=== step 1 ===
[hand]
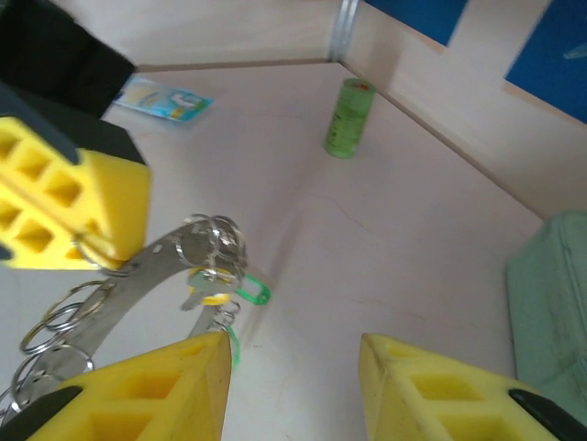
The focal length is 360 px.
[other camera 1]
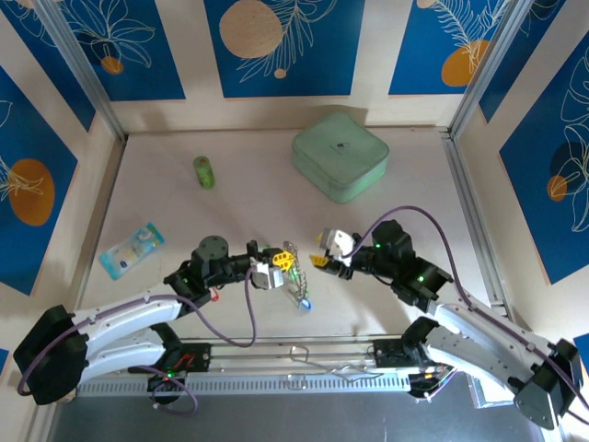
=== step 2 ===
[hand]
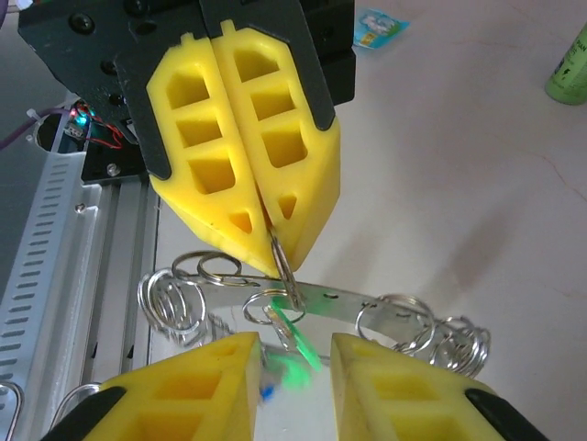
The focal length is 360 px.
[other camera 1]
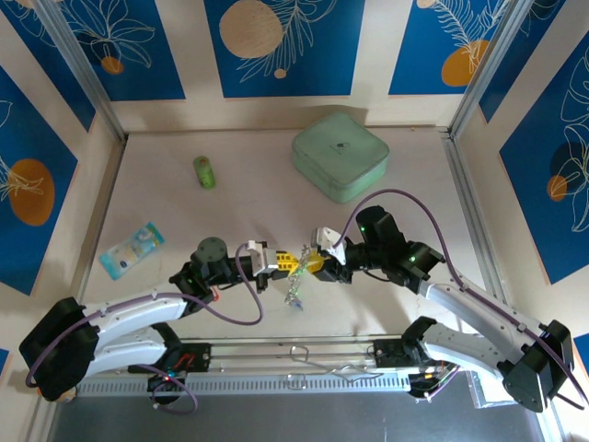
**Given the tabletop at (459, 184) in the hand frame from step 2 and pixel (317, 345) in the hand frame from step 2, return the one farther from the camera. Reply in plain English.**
Measured from the camera, the farther of the tabletop at (459, 184) in the hand frame from step 2 and pixel (317, 345) in the hand frame from step 2 is the tabletop at (459, 184) in the hand frame from step 2.

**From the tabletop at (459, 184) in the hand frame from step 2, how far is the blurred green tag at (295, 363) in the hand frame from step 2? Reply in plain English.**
Between the tabletop at (459, 184) in the hand frame from step 2 and the blurred green tag at (295, 363) in the hand frame from step 2, the distance is 0.239 metres.

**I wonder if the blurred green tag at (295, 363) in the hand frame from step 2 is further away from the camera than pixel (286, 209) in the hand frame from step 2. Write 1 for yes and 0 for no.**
1

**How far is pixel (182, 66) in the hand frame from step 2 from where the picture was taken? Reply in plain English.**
Seen from the camera, pixel (182, 66) in the hand frame from step 2 lies at a depth of 0.096 metres.

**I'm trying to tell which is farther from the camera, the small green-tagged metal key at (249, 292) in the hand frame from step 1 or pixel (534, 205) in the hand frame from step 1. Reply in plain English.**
In terms of distance to the camera, between the small green-tagged metal key at (249, 292) in the hand frame from step 1 and pixel (534, 205) in the hand frame from step 1 the larger belongs to pixel (534, 205) in the hand frame from step 1.

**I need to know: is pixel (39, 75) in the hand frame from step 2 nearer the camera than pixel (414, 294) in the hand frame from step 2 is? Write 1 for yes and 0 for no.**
0

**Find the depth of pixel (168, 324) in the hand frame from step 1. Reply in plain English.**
Relative to the camera, pixel (168, 324) in the hand frame from step 1 sits at a depth of 0.320 metres.

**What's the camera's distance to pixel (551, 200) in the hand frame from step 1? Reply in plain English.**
Seen from the camera, pixel (551, 200) in the hand frame from step 1 lies at a depth of 0.554 metres.

